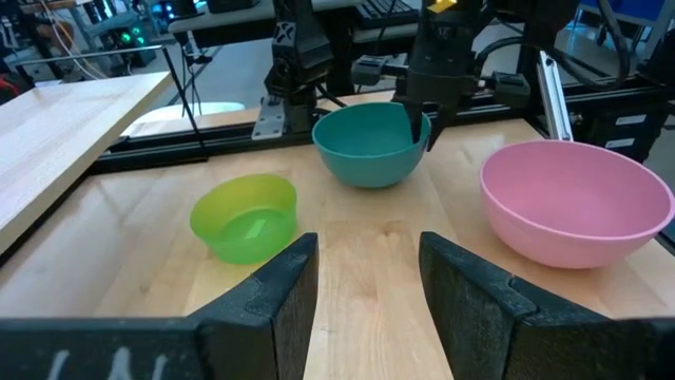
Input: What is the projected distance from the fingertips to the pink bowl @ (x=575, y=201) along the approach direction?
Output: 0.240 m
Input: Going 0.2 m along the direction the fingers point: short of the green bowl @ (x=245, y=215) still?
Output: yes
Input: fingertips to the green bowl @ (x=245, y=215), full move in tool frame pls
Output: 0.130 m to the left, 0.116 m down and 0.295 m forward
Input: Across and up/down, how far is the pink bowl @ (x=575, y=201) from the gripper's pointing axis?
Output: 0.238 m to the right and 0.075 m down
